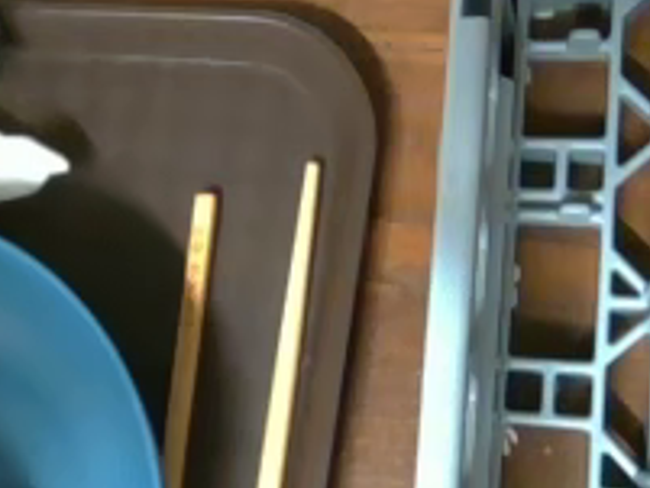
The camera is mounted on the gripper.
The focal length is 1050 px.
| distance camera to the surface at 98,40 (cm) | 37.7 |
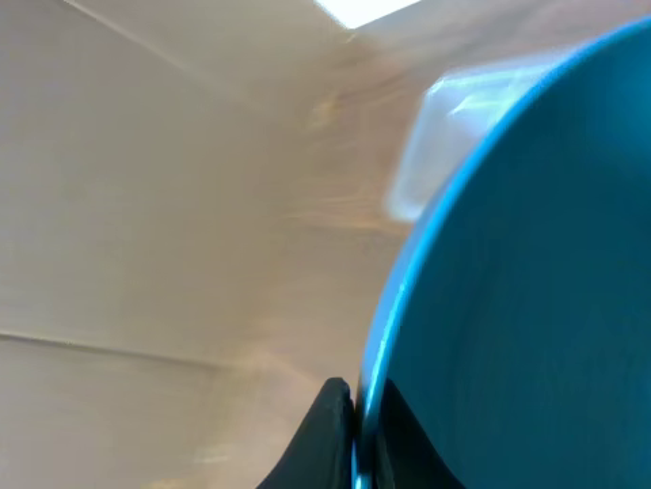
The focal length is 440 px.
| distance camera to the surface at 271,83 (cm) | 68.9 |
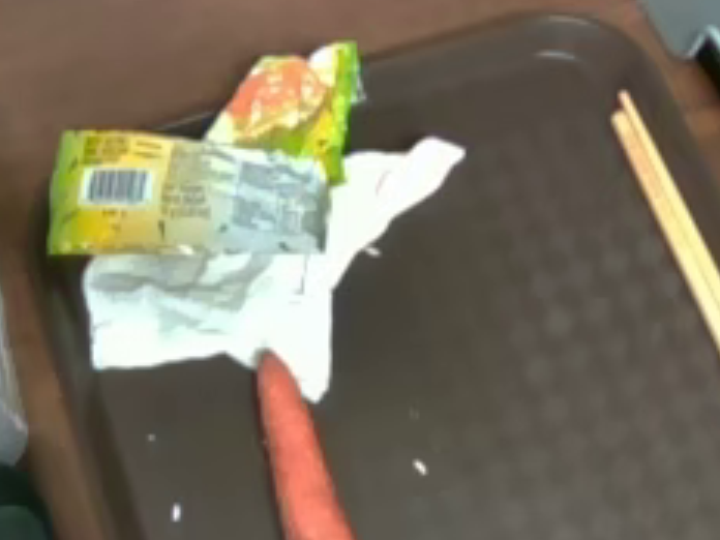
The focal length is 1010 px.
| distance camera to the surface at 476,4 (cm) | 51.3 |
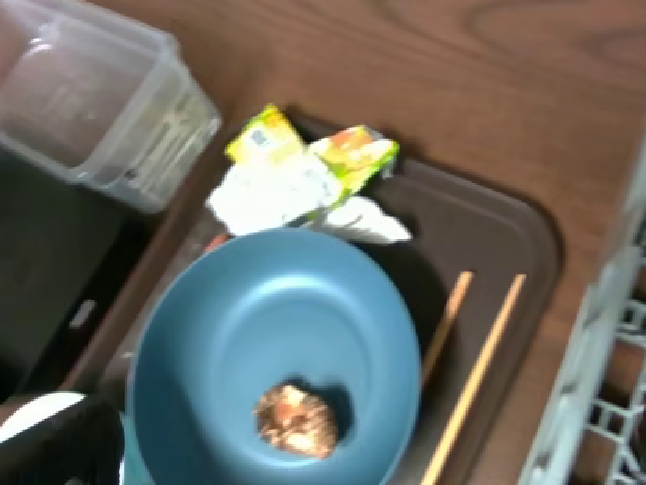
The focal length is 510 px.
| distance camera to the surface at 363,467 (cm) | 32.0 |
